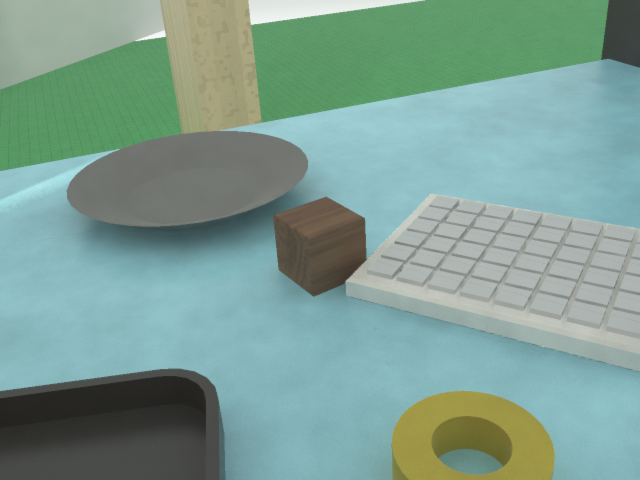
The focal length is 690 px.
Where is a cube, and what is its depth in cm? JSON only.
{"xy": [319, 244], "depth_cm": 40.1}
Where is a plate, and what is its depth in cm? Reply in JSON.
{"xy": [187, 180], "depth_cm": 57.5}
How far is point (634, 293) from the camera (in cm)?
36.9
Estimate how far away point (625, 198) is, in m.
0.50
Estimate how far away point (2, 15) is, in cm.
358.8
